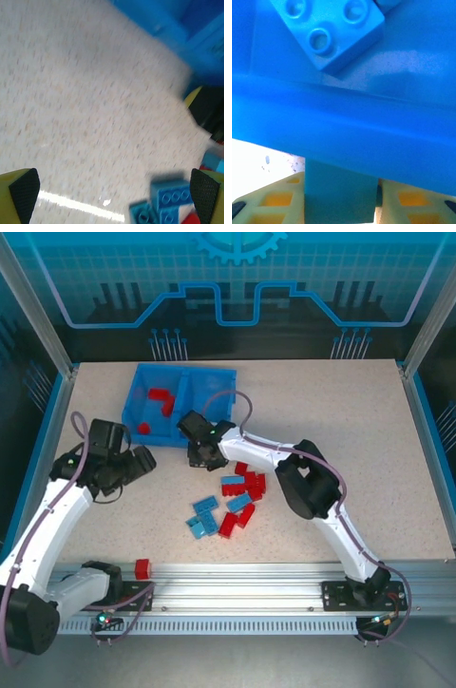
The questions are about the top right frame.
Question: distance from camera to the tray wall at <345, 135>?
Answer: Close to 3.8 centimeters.

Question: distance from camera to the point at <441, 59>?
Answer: Close to 8.0 centimeters.

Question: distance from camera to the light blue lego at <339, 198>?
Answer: Close to 6.8 centimeters.

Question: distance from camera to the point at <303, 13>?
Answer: Close to 6.8 centimeters.

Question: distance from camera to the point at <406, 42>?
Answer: Close to 8.2 centimeters.

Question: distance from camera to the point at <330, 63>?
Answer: Close to 7.4 centimeters.

